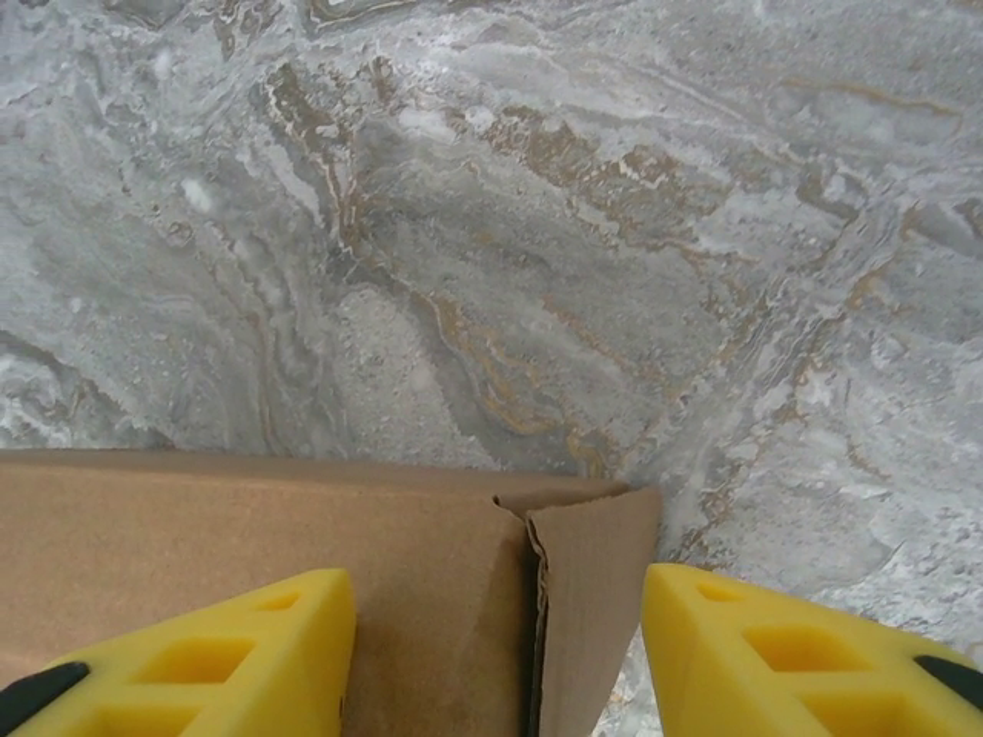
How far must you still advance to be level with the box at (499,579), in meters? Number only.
0.006
